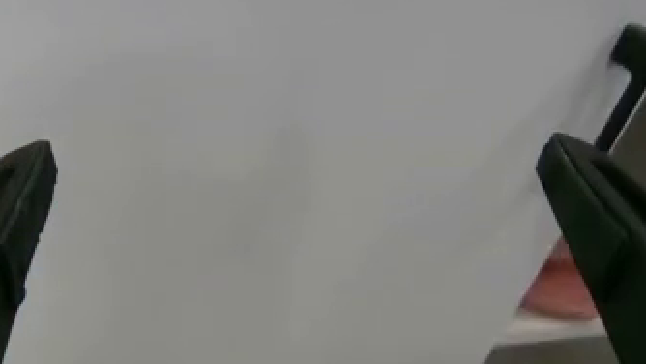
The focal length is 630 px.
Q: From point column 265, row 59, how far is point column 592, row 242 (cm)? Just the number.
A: 18.6
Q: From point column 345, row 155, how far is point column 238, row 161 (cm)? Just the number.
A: 5.5
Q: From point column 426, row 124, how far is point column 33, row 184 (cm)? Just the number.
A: 24.5
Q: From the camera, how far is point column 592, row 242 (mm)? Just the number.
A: 117
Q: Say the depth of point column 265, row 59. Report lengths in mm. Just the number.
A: 276
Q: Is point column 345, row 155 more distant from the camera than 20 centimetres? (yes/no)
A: yes
